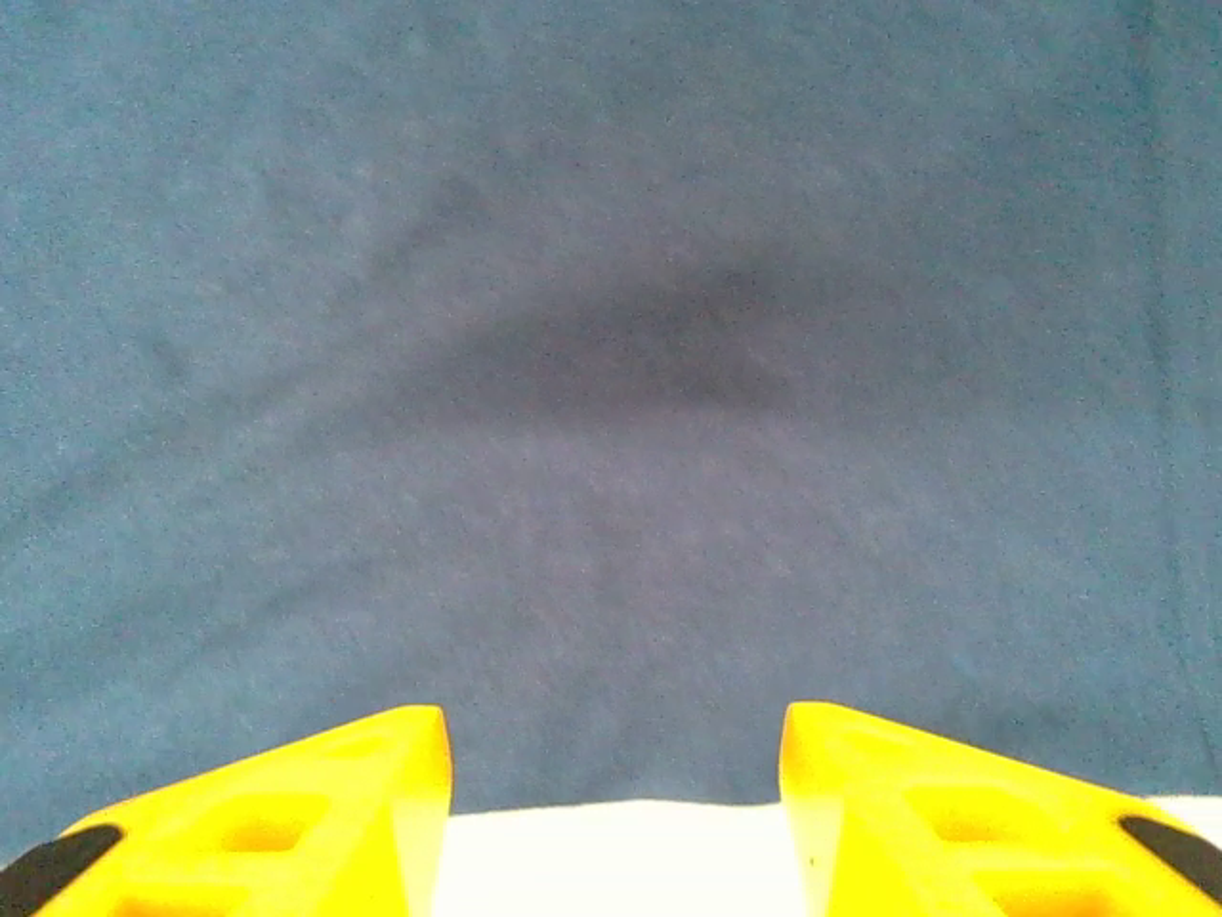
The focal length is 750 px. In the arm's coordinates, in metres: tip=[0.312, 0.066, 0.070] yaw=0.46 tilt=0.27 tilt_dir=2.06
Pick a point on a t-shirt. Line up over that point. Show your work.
T-shirt: at (611, 383)
Going straight down, the gripper lands at: (614, 578)
Error right in the picture ~ 0.000 m
Error up in the picture ~ 0.039 m
Picture right, in the arm's axes = (cos(yaw), sin(yaw)) = (cos(0.46), sin(0.46)) = (0.896, 0.444)
Picture up, in the arm's axes = (-sin(yaw), cos(yaw)) = (-0.444, 0.896)
Move = error right * picture right + error up * picture up = 0.000 * (0.896, 0.444) + 0.039 * (-0.444, 0.896) = (-0.017, 0.035) m
Goal = tip + move = (0.312, 0.066) + (-0.017, 0.035) = (0.295, 0.101) m
Distance to move = sqrt((-0.017)**2 + 0.035**2) = 0.039 m
Lined up already (within 0.02 m)? 0.039 >= 0.02, so no
